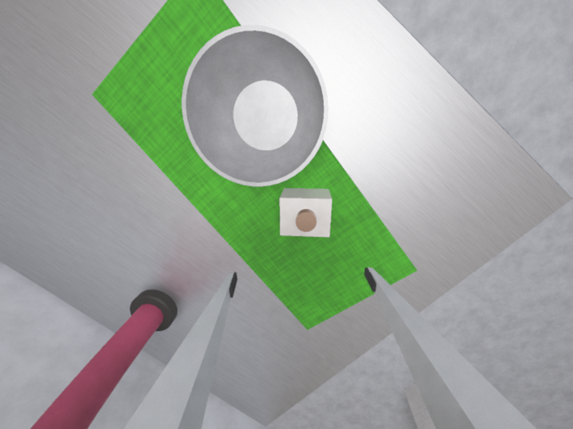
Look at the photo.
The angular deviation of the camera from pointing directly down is 20 degrees.
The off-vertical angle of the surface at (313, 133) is 20 degrees.
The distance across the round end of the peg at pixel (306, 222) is 2.9 cm.
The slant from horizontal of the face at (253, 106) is 0 degrees.
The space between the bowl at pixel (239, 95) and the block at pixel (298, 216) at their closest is 2.8 cm.
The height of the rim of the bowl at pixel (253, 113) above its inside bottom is 7.8 cm.
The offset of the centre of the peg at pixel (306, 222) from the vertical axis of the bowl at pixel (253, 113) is 15.2 cm.
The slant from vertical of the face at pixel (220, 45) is 12 degrees.
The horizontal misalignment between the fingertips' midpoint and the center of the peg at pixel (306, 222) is 2.3 cm.
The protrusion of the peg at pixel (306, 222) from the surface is 1.6 cm.
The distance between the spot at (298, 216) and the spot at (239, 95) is 19.6 cm.
